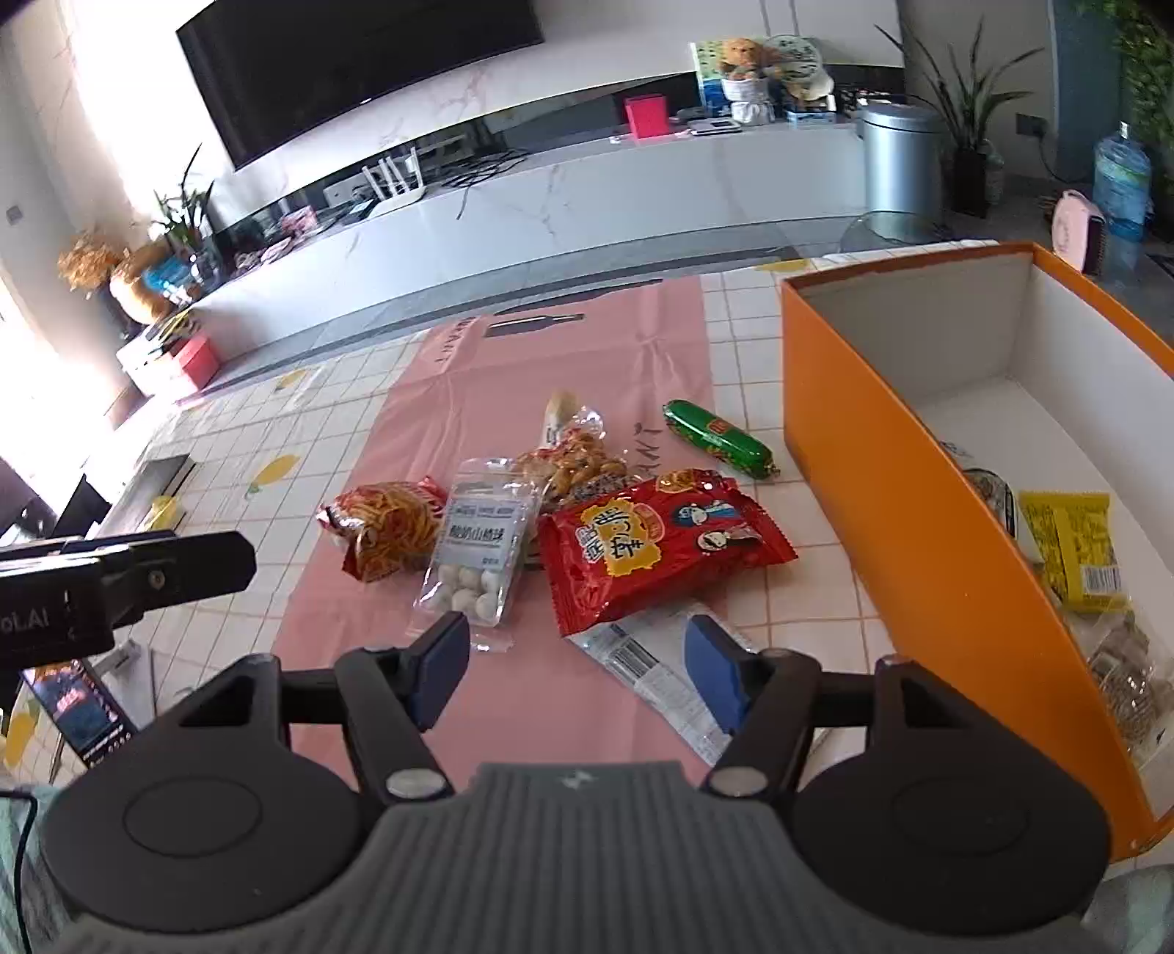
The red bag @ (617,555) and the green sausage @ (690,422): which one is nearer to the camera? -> the red bag
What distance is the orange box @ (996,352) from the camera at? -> 0.303 metres
